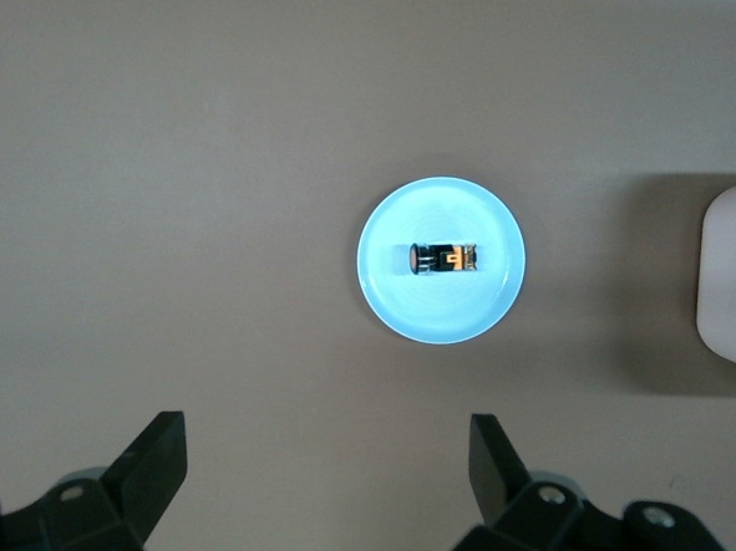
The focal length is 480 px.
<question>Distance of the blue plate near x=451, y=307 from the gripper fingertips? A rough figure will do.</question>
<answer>Approx. 0.40 m.</answer>
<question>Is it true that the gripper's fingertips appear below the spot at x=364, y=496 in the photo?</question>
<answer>No.</answer>
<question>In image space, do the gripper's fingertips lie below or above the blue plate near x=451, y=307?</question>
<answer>Below.</answer>
